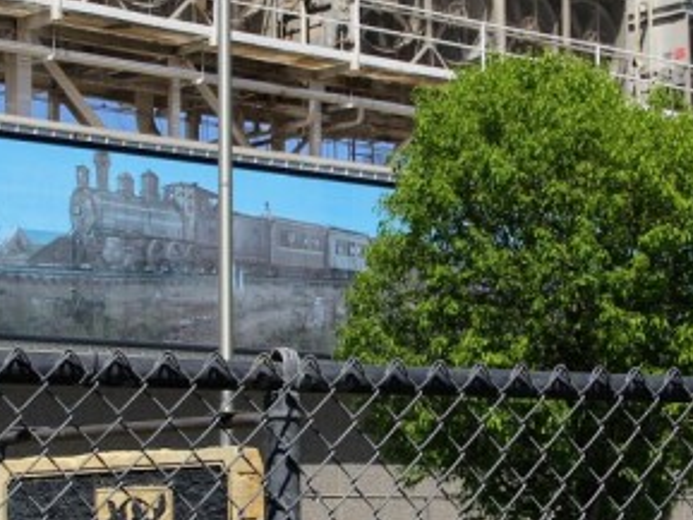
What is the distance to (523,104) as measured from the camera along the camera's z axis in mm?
20184

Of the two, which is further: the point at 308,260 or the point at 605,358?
the point at 308,260

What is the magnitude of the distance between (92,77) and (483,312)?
1498 centimetres

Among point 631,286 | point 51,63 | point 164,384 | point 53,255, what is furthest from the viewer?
point 51,63

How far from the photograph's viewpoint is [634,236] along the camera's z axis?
19.8 meters

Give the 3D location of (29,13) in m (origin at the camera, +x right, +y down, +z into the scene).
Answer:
(-4.52, -3.53, 30.02)

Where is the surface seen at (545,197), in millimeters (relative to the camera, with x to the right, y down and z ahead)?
(1861, -584, 19690)

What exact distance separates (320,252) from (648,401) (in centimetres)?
2432

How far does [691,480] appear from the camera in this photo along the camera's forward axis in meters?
18.2

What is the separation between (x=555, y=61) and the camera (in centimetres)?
2102

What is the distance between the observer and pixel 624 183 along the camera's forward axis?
64.6ft

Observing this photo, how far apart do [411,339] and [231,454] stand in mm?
13141

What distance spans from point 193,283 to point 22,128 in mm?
3044

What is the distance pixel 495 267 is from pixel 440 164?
124 centimetres

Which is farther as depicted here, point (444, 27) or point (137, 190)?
point (444, 27)

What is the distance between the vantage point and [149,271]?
87.9 feet

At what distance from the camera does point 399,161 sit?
73.5ft

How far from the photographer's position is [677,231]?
19600 millimetres

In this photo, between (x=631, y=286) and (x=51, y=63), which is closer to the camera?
(x=631, y=286)

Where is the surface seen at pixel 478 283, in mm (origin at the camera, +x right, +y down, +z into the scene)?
(1246, 225, 19914)

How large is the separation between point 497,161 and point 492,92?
3.26 feet

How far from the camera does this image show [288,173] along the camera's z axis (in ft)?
92.2

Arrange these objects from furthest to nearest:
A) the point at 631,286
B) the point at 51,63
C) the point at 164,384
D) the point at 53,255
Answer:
the point at 51,63 → the point at 53,255 → the point at 631,286 → the point at 164,384
